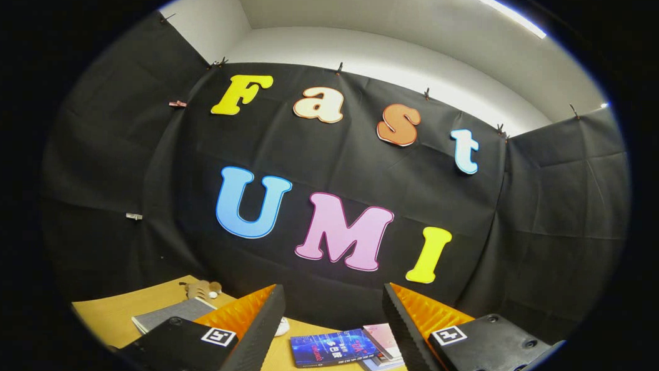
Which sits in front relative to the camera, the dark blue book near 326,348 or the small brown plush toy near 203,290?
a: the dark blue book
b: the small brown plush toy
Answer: a
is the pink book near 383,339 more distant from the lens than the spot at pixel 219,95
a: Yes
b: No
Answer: b
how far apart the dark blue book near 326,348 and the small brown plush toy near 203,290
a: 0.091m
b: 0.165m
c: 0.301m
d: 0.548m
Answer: d
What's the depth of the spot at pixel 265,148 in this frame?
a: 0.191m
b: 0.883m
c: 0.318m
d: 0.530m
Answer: b
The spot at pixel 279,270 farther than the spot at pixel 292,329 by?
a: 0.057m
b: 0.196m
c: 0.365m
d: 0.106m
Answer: b
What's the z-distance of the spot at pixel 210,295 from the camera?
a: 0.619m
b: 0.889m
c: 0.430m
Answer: a
